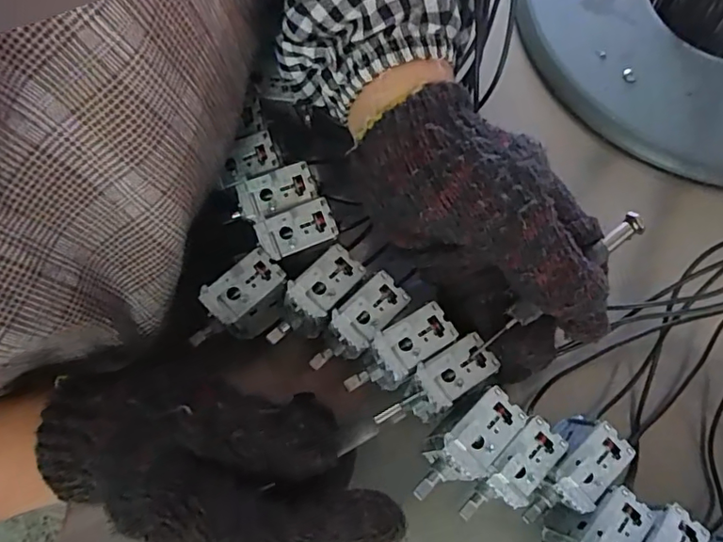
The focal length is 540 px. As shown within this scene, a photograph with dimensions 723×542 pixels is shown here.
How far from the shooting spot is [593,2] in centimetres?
37.8

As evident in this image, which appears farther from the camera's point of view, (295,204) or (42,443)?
(295,204)

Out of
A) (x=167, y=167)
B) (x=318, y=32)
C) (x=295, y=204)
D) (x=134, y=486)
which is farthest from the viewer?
(x=295, y=204)

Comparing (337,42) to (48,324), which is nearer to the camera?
(48,324)

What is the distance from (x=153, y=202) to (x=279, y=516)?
13.0 centimetres

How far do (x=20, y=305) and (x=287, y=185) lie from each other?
129 millimetres

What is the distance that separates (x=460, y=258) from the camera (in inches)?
9.93

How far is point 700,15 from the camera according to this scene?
0.430 meters

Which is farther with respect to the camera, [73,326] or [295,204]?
[295,204]

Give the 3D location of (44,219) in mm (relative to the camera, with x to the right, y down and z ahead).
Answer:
(-116, -18, 213)

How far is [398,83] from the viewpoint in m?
0.238

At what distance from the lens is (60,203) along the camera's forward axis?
21.5 centimetres

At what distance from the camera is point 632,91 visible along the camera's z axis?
347 millimetres

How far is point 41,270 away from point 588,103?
32.2 centimetres

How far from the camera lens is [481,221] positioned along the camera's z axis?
21.8 centimetres

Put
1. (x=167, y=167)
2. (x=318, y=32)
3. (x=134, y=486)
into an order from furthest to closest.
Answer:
1. (x=318, y=32)
2. (x=167, y=167)
3. (x=134, y=486)

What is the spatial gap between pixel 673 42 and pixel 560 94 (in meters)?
0.088

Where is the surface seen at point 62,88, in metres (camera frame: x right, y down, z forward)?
(-0.098, -0.059, 0.194)

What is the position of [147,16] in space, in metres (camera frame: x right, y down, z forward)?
(-0.069, -0.083, 0.192)

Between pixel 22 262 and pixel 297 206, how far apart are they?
0.388ft

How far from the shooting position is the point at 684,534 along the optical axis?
21.1 cm

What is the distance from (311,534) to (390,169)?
0.150 m

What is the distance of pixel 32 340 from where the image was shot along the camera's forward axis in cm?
21.6
